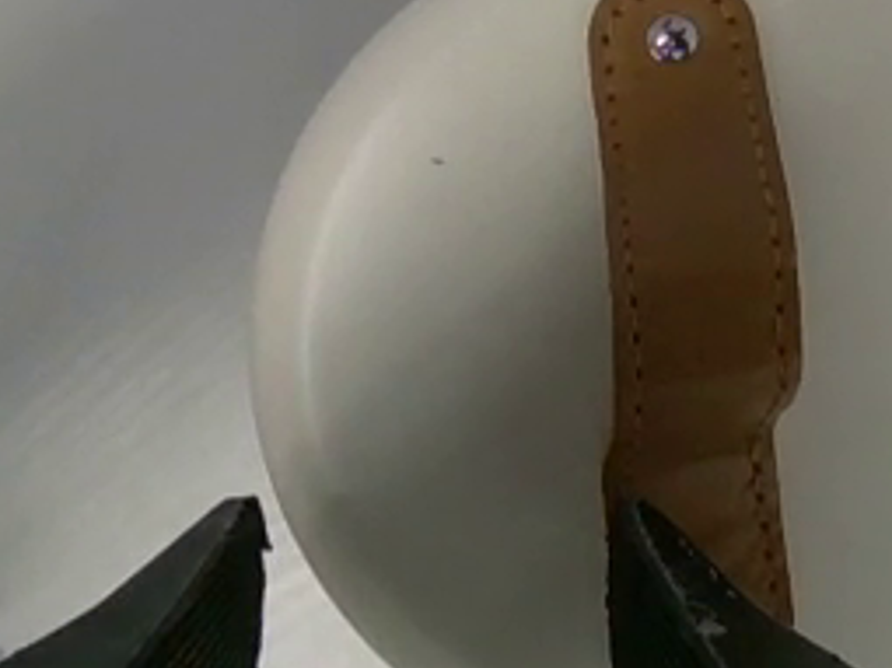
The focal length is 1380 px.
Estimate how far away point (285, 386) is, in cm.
16.5
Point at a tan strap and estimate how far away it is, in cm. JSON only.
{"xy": [708, 309], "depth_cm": 15.4}
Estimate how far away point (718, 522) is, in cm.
15.6
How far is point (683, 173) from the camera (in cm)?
15.7
